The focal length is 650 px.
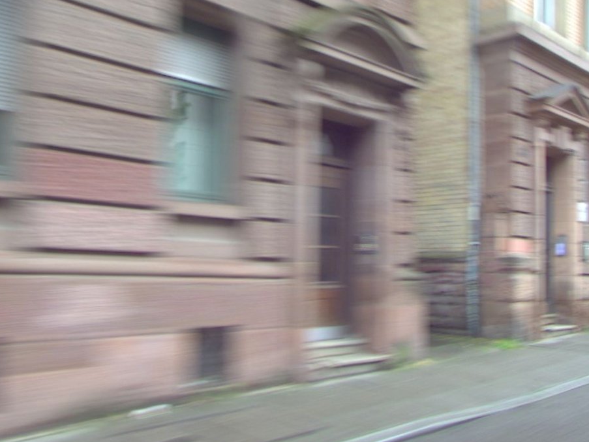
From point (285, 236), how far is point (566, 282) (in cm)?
765

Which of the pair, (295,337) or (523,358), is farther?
(523,358)

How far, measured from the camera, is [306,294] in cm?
710

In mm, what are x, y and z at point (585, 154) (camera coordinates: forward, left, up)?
(13351, -5618, 1226)

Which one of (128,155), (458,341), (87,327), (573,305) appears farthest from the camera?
(573,305)

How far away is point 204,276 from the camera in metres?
6.19

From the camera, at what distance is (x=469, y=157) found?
11779mm

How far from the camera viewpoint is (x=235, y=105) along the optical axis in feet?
23.2

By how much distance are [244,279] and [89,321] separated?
69.6 inches

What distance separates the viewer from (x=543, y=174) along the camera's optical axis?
11582 millimetres

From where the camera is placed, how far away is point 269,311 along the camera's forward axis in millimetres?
6782

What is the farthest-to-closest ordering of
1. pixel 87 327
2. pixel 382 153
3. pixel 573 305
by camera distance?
1. pixel 573 305
2. pixel 382 153
3. pixel 87 327

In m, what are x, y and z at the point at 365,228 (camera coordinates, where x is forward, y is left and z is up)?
(8.51, -0.90, -0.10)

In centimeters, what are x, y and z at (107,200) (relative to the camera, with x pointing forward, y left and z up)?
(557, 165, 17)

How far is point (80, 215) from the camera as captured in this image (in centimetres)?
532

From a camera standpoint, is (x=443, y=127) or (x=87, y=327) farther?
(x=443, y=127)

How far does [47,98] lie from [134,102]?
2.76 ft

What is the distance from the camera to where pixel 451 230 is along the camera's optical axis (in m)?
11.9

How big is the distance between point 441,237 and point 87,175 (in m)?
7.99

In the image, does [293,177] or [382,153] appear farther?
[382,153]

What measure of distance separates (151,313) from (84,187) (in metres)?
1.24

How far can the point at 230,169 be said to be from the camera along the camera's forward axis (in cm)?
710

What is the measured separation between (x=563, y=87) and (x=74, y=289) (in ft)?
31.3
